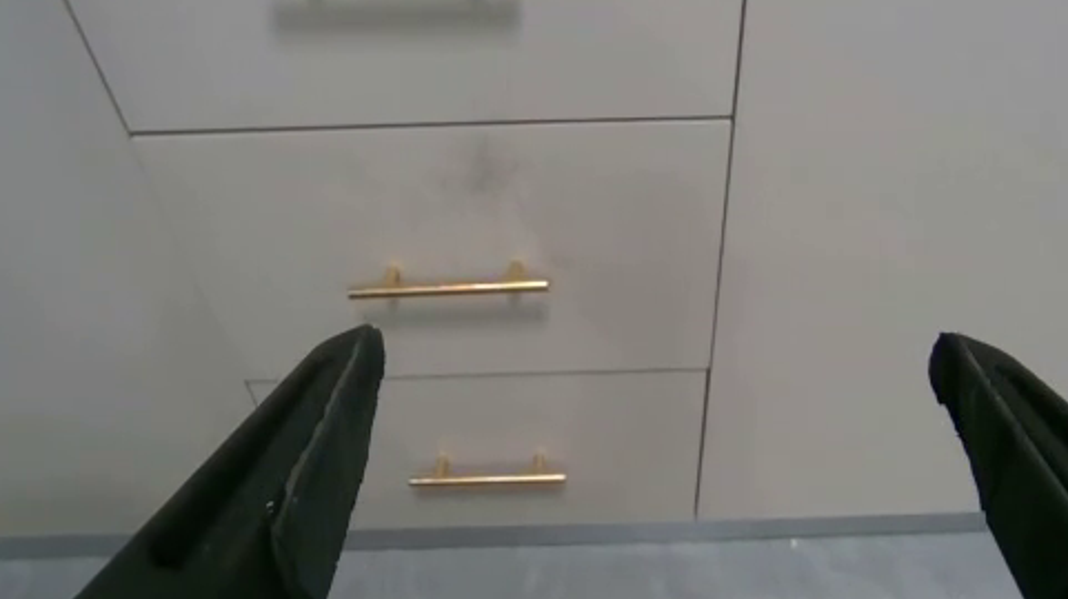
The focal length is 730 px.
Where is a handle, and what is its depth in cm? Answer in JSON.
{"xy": [536, 478], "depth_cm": 73.2}
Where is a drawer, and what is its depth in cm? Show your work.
Pixel: (585, 200)
Edges: (192, 257), (718, 244)
Apparent size = sqrt((718 - 192)^2 + (257 - 244)^2) = 526 px
Actual size: about 41.5 cm
Distance = focal length * actual size / apparent size = 730 * 41.5 / 526 = 57.6 cm
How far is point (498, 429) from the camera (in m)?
0.712
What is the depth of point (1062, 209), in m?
0.564
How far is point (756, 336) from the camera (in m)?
0.641
